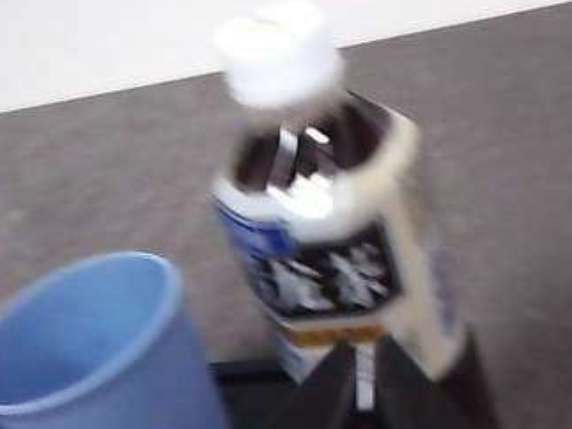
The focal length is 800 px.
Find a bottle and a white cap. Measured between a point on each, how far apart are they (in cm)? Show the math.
Bottle: at (324, 210), depth ≈ 21.4 cm
White cap: at (282, 59), depth ≈ 21.3 cm
Difference in the image plane ≈ 4.2 cm
Depth difference = 21.4 - 21.3 = 0.1 cm
Distance = √(difference in the image plane² + depth difference²) = √(4.2² + 0.1²) = 4.2 cm
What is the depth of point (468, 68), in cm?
64.5
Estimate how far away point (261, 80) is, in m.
0.21
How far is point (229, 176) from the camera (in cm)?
23.1
